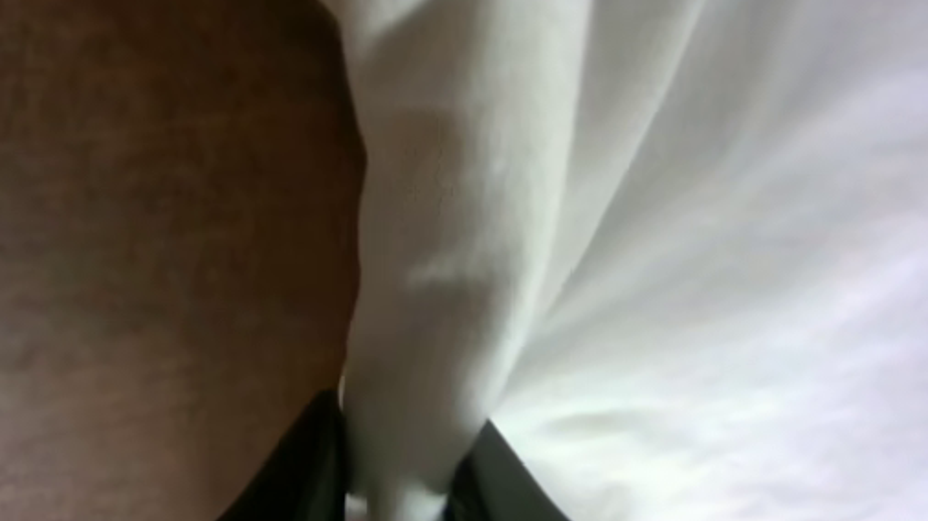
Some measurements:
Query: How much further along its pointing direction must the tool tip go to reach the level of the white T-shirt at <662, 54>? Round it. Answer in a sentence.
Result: In the gripper's forward direction, the gap from the tips to the white T-shirt at <662, 54> measures 4 centimetres.
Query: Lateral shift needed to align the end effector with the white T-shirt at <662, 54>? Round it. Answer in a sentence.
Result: For the fingers to line up with the white T-shirt at <662, 54>, the hand should shift 5 centimetres to the right.
